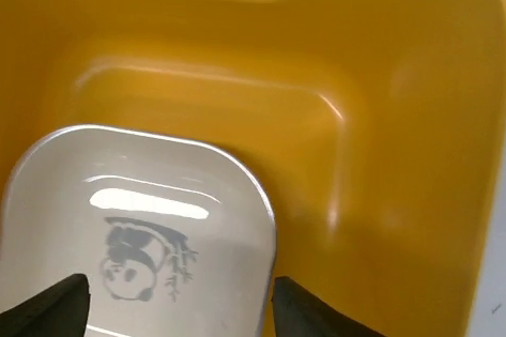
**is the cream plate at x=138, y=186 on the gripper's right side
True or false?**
false

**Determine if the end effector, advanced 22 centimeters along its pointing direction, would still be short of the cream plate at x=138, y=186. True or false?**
false

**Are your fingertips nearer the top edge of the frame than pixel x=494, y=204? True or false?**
false

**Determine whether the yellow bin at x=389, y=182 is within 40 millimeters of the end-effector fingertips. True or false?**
false

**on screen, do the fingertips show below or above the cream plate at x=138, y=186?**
below

